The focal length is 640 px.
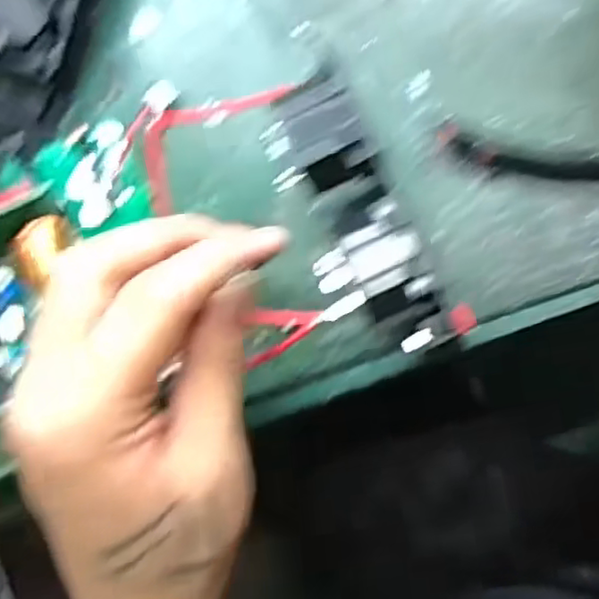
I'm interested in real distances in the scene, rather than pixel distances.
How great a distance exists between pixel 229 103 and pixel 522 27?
0.138m

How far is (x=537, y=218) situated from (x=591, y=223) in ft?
0.076

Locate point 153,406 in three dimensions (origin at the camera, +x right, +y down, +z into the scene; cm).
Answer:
(-4.1, 3.2, 19.2)

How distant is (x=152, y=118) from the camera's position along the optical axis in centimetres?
32.1

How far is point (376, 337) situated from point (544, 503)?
0.236 meters

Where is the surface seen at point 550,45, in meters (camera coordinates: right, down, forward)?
(0.112, -0.111, 0.282)

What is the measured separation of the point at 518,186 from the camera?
0.917 feet

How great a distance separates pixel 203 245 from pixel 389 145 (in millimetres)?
120

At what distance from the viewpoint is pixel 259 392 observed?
0.298 m

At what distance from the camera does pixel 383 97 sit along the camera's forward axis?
11.72 inches

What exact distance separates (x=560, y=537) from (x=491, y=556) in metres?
0.050

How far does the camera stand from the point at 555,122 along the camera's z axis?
0.276 metres

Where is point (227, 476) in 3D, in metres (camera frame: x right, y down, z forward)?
(-0.022, 0.057, 0.205)

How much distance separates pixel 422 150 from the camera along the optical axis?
0.290 metres

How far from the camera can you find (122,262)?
0.211m

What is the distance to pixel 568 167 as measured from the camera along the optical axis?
275 millimetres

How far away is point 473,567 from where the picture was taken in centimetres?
42.1
